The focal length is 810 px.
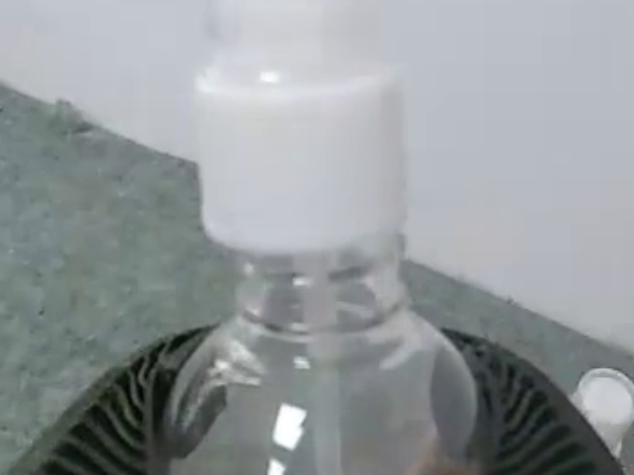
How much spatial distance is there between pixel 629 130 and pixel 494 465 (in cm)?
43.2

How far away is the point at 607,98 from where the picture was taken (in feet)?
1.571

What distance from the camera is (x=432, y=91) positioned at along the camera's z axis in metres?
0.530

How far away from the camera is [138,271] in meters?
0.523

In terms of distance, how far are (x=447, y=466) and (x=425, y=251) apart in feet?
1.634

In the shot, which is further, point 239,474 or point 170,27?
point 170,27

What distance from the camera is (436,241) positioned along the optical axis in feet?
1.939

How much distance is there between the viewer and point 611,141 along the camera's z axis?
0.492m

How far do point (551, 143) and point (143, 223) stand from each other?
276mm

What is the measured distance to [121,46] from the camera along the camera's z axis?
0.619m

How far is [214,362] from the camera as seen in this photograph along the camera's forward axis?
0.109 m

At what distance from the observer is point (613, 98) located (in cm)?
47.8

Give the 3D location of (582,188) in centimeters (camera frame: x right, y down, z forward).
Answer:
(17.2, -3.1, 51.8)

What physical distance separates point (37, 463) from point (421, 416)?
0.151 ft

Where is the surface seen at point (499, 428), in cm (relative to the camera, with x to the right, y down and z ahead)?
(2.3, 2.4, 10.2)

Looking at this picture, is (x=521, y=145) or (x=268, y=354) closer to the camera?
(x=268, y=354)

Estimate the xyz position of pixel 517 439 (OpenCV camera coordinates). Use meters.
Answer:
(0.024, 0.024, 0.099)

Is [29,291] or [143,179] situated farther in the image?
[143,179]

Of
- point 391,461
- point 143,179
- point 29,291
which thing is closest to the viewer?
point 391,461

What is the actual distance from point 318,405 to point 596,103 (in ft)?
1.406

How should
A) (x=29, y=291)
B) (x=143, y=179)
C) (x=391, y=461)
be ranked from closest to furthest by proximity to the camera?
1. (x=391, y=461)
2. (x=29, y=291)
3. (x=143, y=179)

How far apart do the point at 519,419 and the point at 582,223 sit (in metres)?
0.455

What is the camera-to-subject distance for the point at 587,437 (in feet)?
0.319
